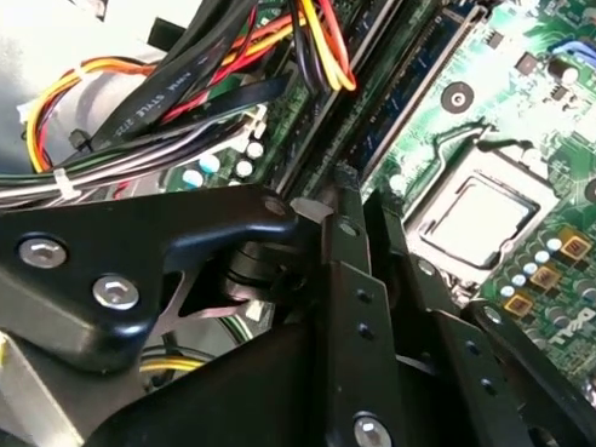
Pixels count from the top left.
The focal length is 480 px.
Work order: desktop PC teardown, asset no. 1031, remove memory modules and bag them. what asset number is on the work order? The asset number is 1031.
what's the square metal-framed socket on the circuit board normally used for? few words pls Holding the CPU
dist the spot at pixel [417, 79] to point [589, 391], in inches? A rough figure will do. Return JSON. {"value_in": 8}
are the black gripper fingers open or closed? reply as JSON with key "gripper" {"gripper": "closed"}
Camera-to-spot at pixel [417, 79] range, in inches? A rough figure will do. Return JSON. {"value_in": 6}
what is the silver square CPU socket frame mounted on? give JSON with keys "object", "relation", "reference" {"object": "CPU socket frame", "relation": "on", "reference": "green circuit board"}
